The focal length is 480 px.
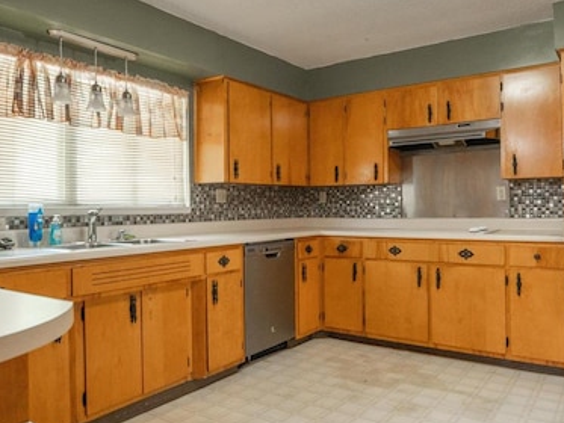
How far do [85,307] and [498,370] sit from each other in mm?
2671

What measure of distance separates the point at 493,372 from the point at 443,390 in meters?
0.54

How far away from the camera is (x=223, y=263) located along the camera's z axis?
3.22 metres

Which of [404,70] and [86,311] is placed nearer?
[86,311]

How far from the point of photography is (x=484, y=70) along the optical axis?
3.58 m

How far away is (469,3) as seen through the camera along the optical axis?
3058mm

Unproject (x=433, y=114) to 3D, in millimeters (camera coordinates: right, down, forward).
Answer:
(1257, -810, 3860)

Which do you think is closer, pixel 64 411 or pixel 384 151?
pixel 64 411

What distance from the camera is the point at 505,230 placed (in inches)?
147

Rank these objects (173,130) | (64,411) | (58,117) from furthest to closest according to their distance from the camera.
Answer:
1. (173,130)
2. (58,117)
3. (64,411)

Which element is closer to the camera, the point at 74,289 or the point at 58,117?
the point at 74,289

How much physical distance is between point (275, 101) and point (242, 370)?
229 cm

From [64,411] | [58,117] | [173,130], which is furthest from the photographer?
[173,130]

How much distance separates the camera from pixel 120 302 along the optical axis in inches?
103

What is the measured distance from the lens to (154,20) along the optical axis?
10.2 feet

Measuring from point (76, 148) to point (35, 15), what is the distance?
894 mm

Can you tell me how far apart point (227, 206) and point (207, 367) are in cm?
151

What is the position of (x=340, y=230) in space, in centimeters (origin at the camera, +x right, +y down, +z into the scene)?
(57, 18, 452)

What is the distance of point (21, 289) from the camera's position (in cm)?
216

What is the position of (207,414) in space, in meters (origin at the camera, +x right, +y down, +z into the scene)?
(-0.41, 1.13, 2.69)

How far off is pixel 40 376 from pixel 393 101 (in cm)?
326

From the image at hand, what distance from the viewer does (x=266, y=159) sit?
13.6 feet

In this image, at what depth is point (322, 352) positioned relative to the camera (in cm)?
374
